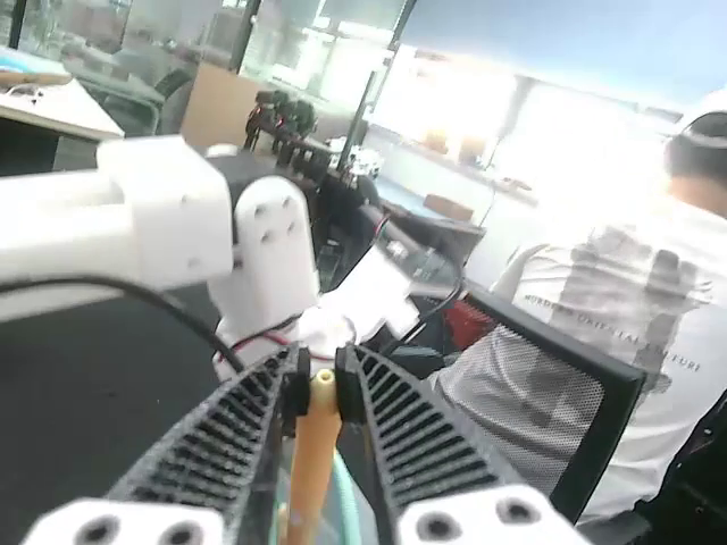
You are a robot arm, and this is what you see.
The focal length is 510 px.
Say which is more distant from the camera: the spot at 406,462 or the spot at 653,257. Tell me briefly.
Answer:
It's the spot at 653,257.
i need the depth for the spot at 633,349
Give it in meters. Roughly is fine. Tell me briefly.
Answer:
Roughly 0.73 meters from the viewpoint.
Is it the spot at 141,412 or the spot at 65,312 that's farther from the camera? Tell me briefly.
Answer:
The spot at 65,312 is further.
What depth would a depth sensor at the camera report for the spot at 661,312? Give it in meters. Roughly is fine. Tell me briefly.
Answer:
The depth is 0.72 meters.
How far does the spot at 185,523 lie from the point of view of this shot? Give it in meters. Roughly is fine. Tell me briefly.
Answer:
Estimated at 0.07 meters.
